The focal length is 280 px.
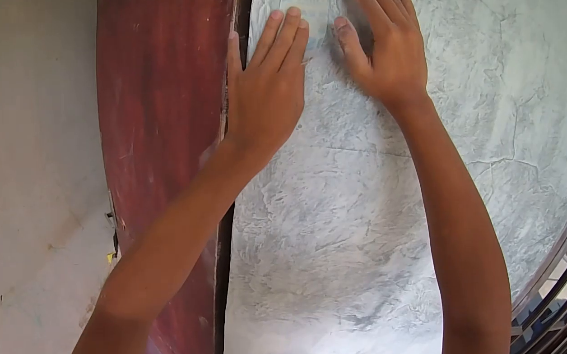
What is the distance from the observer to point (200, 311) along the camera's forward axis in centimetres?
58.4

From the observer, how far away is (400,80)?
9.92 inches

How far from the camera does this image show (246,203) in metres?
0.391

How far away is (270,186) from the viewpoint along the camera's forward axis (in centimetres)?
37.4

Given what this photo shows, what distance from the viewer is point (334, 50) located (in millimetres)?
288

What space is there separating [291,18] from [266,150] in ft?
0.493

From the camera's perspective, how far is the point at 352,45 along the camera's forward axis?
24.0 centimetres

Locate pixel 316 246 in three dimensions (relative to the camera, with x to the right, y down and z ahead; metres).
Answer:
(0.051, 0.104, 0.409)

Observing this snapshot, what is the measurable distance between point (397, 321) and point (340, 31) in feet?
1.702

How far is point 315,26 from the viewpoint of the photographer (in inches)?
10.80

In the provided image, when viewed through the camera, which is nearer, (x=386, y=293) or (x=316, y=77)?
(x=316, y=77)

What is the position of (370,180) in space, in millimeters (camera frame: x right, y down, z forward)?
(114, 2, 353)

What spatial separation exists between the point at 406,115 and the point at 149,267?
0.300 meters

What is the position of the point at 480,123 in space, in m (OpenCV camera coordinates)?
(0.267, -0.080, 0.299)

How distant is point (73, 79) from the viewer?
0.976 meters

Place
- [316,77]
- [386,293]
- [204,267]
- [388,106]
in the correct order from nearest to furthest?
[388,106], [316,77], [386,293], [204,267]

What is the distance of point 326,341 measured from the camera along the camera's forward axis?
1.716 feet

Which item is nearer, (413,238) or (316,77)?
(316,77)

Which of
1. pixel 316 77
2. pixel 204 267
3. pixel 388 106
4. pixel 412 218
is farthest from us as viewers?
pixel 204 267

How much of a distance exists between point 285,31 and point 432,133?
0.183 meters

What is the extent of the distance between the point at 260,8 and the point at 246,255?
1.178ft

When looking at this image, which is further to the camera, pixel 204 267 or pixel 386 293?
pixel 204 267

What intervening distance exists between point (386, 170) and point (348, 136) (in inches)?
2.72
